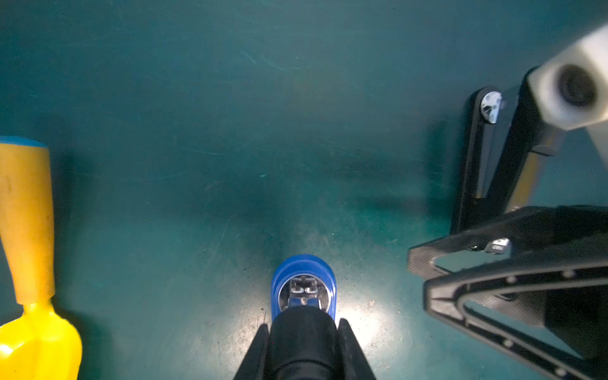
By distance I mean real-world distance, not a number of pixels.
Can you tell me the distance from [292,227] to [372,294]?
97 millimetres

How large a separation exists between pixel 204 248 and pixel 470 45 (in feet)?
1.022

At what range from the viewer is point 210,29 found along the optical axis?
17.3 cm

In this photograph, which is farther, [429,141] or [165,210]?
[429,141]

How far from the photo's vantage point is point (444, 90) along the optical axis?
21.0cm

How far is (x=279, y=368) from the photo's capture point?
0.232ft

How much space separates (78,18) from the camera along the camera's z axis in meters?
0.158

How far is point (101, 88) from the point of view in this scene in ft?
0.530

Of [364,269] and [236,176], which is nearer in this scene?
[236,176]

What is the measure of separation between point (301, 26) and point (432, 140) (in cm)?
15.7

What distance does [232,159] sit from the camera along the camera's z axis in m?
0.178

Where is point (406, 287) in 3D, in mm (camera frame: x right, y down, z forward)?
(103, 79, 208)

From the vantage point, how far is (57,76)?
0.514 ft

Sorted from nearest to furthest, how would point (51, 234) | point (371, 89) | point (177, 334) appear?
point (51, 234)
point (177, 334)
point (371, 89)

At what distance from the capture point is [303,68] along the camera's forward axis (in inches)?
7.33

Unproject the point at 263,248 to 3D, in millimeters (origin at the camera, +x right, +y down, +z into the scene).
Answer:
(-32, 39, 184)

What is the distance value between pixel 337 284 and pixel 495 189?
15.6cm

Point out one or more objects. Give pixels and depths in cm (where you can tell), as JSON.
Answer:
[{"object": "yellow scoop", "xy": [29, 230]}, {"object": "black stapler", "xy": [477, 164], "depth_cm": 20.7}]
